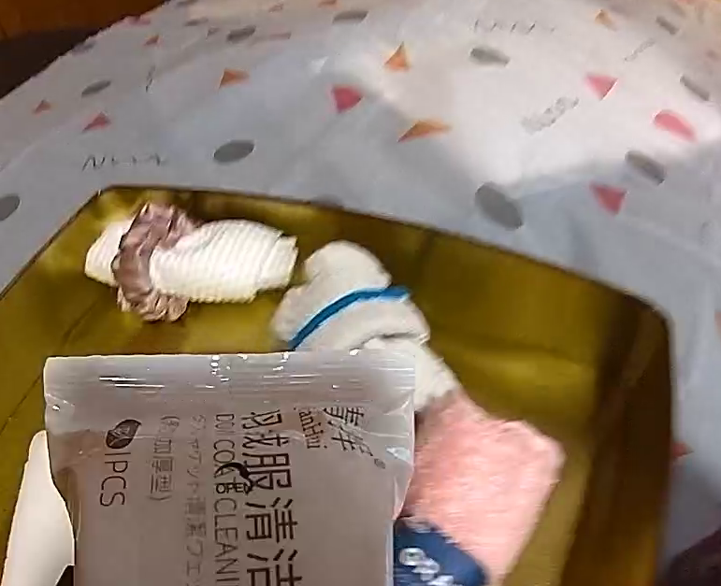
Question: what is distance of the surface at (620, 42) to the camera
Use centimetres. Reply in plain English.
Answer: From where the picture was taken, the surface at (620, 42) is about 44.5 cm away.

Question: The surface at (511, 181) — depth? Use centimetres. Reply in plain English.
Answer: The distance from the camera to the surface at (511, 181) is 33.4 cm.

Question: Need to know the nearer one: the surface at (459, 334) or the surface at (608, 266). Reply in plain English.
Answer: Out of the surface at (459, 334) and the surface at (608, 266), closest to the camera is the surface at (459, 334).

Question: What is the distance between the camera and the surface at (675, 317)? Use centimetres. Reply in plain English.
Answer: From where the picture was taken, the surface at (675, 317) is about 27.9 cm away.

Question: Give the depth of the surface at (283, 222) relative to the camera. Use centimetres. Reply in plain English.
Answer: From where the picture was taken, the surface at (283, 222) is about 26.2 cm away.

